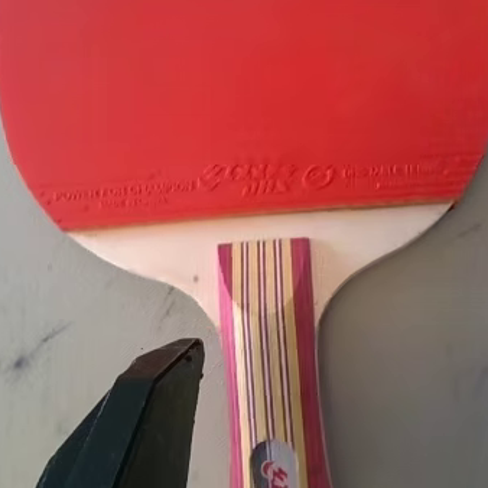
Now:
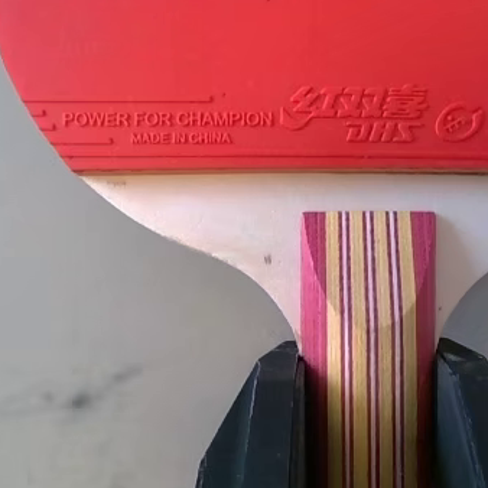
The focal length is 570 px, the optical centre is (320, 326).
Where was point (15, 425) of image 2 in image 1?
out of view
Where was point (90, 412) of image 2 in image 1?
[27, 369]
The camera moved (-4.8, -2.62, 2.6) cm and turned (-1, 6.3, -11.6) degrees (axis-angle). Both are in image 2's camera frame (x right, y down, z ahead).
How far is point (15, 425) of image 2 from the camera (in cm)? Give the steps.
Match in image 1: out of view, so can't triangulate
Depth ≈ 11.5 cm
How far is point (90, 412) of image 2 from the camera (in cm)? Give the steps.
Match in image 1: (27, 369)
Lens distortion: small
Corrected for the turn = (27, 369) rotated by (1, -6.3, 11.6) degrees = (-59, 291)
Disparity in x = -59 - 90 = -149 px
Pixels from centre = -59 - 320 = -379 px
Depth = (focal length · move right - pixels from centre · move ahead) / disparity = (570 · (-4.8) - (-379) · 2.6) / (-149) = (-2736 - (-985.4)) / (-149) = -1750.6 / (-149) = 11.7 cm
